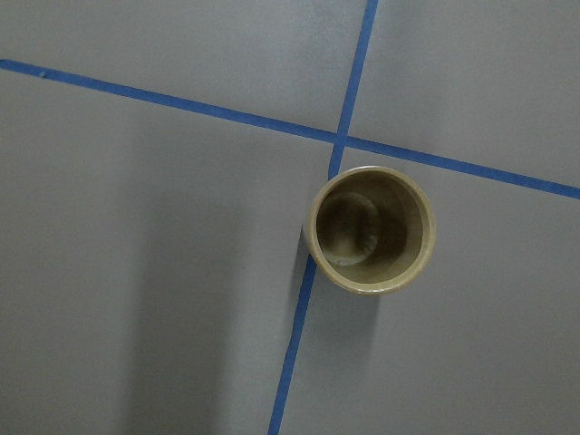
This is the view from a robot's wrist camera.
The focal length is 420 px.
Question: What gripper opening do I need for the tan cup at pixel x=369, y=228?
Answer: approx. 93 mm

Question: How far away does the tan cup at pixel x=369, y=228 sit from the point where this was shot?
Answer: approx. 385 mm

